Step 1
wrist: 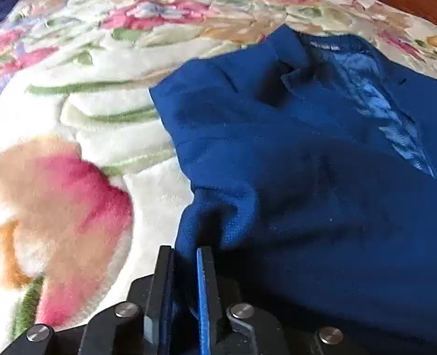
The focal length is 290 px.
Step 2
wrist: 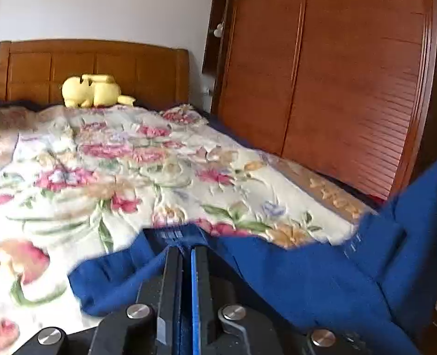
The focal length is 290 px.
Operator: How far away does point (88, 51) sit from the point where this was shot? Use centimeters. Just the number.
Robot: 164.0
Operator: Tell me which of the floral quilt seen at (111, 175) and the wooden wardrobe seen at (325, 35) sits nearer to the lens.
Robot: floral quilt
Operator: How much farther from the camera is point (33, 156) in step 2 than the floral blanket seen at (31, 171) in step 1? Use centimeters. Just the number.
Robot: 73.0
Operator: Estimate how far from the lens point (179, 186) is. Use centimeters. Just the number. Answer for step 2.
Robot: 87.1
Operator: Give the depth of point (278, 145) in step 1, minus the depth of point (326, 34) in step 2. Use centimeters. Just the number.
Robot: -96.1
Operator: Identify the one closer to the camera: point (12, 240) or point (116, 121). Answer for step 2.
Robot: point (12, 240)
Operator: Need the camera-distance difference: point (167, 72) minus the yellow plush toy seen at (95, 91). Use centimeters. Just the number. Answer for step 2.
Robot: 43.1
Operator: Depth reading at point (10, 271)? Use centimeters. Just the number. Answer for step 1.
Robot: 12.5
